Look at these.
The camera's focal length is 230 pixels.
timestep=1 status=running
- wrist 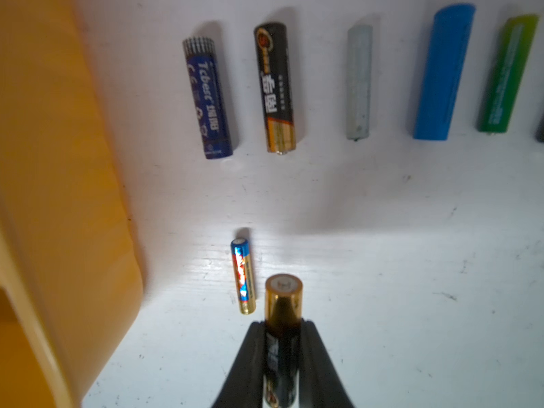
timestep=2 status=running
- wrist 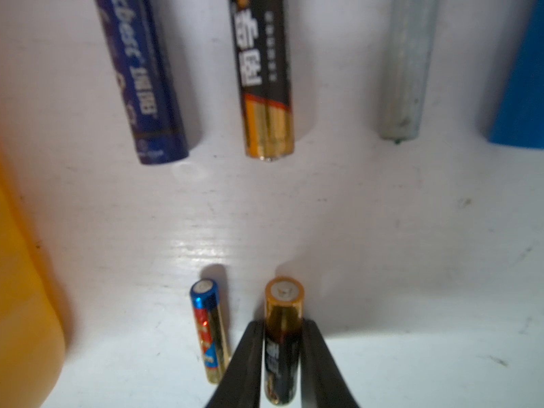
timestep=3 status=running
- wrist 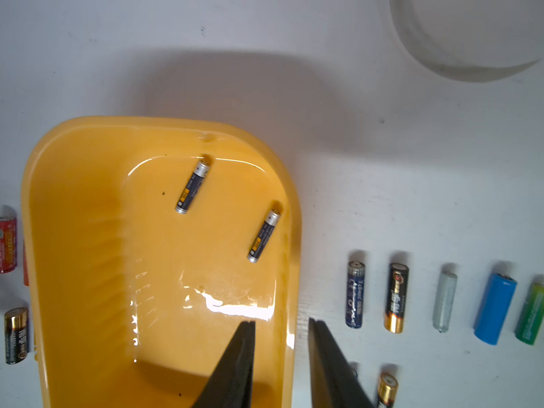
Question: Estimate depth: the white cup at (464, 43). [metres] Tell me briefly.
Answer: Estimated at 0.151 m.

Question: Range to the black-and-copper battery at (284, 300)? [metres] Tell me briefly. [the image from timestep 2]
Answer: Estimated at 0.079 m.

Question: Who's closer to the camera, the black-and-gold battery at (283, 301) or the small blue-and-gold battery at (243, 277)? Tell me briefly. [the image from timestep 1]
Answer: The black-and-gold battery is closer to the camera.

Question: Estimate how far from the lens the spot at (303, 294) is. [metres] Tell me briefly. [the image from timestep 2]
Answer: 0.081 m or so.

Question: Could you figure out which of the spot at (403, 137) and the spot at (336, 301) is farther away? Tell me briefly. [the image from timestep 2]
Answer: The spot at (336, 301) is more distant.

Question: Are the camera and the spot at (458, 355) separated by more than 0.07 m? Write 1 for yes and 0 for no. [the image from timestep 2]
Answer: 1

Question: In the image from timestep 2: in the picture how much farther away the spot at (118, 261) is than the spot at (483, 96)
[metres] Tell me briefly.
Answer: 0.025 m, approximately.

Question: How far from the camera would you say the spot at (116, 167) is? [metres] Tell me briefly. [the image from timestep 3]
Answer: The spot at (116, 167) sits about 0.181 m away.

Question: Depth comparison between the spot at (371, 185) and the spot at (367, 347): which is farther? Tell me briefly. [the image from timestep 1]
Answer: Farther: the spot at (367, 347)

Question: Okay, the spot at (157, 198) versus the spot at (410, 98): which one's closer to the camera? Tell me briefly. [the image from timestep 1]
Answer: The nearer one is the spot at (410, 98).

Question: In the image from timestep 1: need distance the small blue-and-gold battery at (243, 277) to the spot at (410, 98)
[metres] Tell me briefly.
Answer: About 0.118 m, straight-line.

